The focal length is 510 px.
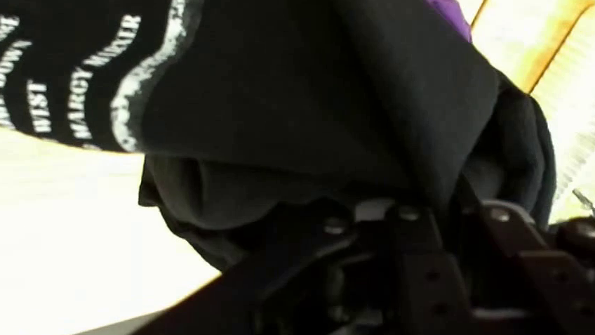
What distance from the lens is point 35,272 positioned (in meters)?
0.50

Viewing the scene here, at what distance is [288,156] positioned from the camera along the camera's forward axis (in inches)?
5.76

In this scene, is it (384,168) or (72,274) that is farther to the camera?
(72,274)

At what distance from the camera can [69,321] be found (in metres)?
0.56

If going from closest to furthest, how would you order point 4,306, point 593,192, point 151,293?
1. point 4,306
2. point 151,293
3. point 593,192

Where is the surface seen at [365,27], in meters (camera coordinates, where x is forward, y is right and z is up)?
(0.141, 0.019, 0.039)

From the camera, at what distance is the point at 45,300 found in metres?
0.53

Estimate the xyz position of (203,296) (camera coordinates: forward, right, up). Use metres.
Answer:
(0.098, -0.017, -0.024)

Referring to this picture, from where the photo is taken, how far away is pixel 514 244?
0.364ft

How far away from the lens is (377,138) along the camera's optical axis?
14.7 centimetres

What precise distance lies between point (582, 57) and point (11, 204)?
877 mm

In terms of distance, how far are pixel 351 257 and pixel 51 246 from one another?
1.460ft

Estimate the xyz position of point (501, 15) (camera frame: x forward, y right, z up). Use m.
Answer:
(0.712, 0.294, 0.219)

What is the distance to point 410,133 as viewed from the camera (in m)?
0.14

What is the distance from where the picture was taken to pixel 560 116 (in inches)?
39.20

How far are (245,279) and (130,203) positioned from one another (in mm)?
438

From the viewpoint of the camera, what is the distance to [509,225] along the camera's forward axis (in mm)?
120

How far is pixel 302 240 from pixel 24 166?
38.4cm

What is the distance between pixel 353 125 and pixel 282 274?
0.195 ft

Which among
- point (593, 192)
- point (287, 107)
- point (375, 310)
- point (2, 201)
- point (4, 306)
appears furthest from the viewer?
point (593, 192)

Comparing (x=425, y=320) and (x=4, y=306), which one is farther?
(x=4, y=306)

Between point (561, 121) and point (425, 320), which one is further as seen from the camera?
point (561, 121)

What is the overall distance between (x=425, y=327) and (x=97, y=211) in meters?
0.46
